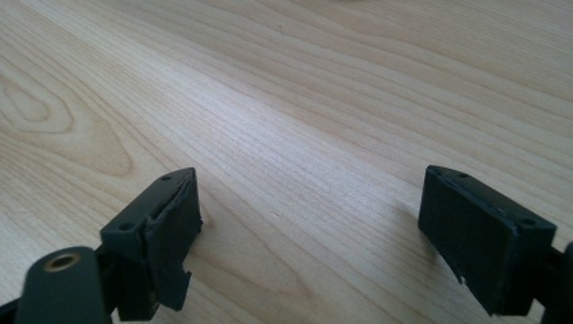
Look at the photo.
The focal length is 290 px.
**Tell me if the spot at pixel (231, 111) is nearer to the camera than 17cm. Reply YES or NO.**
YES

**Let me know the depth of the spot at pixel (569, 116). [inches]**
around 5.0in

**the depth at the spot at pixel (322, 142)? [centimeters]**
around 12.0cm

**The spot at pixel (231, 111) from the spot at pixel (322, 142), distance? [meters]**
around 0.042m

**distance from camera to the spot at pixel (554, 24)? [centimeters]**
around 15.5cm

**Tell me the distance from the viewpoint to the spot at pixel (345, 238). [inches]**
around 4.0in

